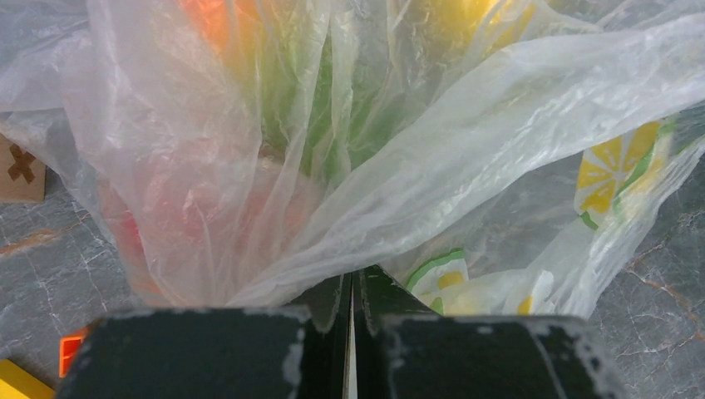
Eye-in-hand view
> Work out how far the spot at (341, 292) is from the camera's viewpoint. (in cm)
around 9.0 centimetres
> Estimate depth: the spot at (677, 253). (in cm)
around 24.5 centimetres
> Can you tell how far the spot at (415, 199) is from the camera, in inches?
around 5.0 inches
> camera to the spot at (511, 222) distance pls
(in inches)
around 8.4 inches
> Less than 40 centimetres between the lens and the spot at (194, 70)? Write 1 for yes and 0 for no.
1
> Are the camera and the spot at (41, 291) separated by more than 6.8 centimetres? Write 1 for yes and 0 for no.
1
